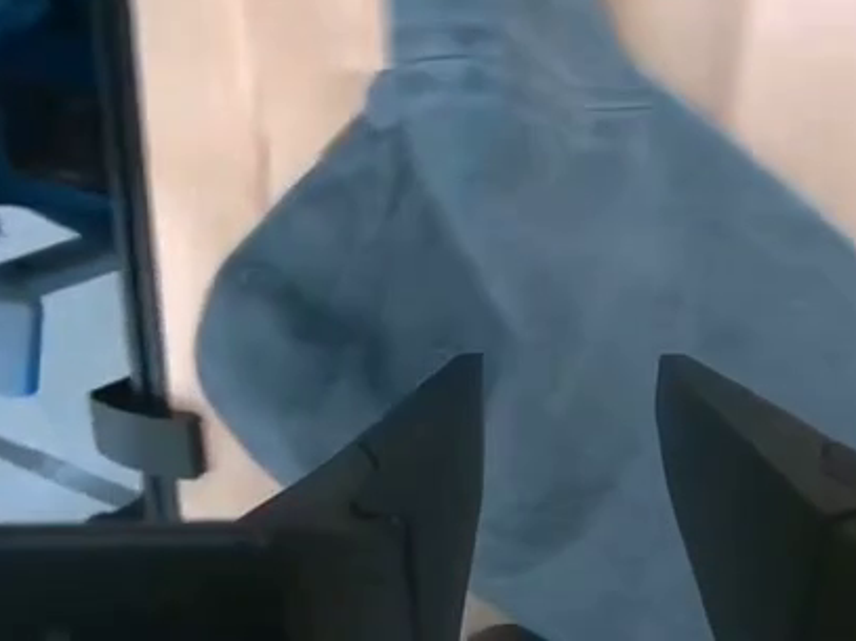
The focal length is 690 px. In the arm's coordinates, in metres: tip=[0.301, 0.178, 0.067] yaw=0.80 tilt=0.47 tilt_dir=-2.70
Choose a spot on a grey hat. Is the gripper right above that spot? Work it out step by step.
Grey hat: pixel (581, 242)
Where the gripper would land: (684, 281)
Gap right in the picture ≈ -0.027 m
Gap up in the picture ≈ 0.008 m
Picture right, in the arm's axes = (cos(yaw), sin(yaw)) = (cos(0.80), sin(0.80)) = (0.697, 0.717)
Picture up, in the arm's axes = (-sin(yaw), cos(yaw)) = (-0.717, 0.697)
Move = gap right × picture right + gap up × picture up = -0.027 × (0.697, 0.717) + 0.008 × (-0.717, 0.697) = (-0.025, -0.014) m
Goal = tip + move = (0.301, 0.178) + (-0.025, -0.014) = (0.276, 0.164) m
Distance to move = √((-0.025)² + (-0.014)²) = 0.029 m
Lined up (within 0.02 m)? 0.029 ≥ 0.02, so no
